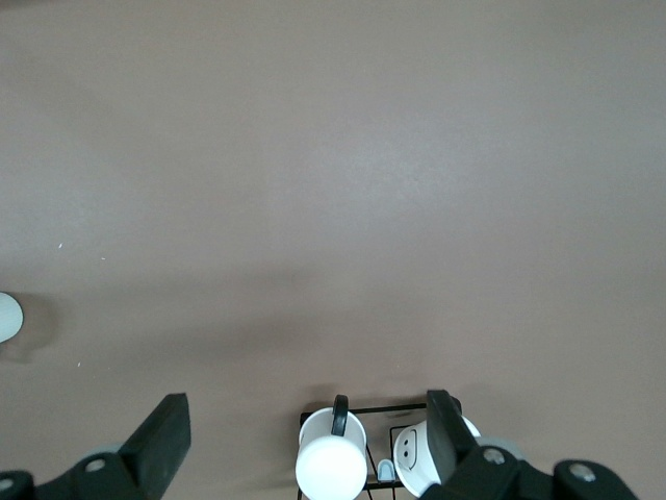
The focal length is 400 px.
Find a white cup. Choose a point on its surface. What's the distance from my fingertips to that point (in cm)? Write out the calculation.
Where the fingertips would meet: pixel (309, 398), depth ≈ 16.4 cm
White cup: pixel (331, 466), depth ≈ 47.1 cm
Ahead = object depth - fingertip depth = 47.1 - 16.4 = 30.7 cm
Right of the fingertips ≈ 0.6 cm
Down from the fingertips ≈ 19.3 cm
Total distance = √(ahead² + right² + down²) = √(30.7² + 0.6² + 19.3²) = 36.3 cm
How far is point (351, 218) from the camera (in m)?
0.598
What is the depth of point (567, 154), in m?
0.590
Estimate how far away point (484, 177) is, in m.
0.593
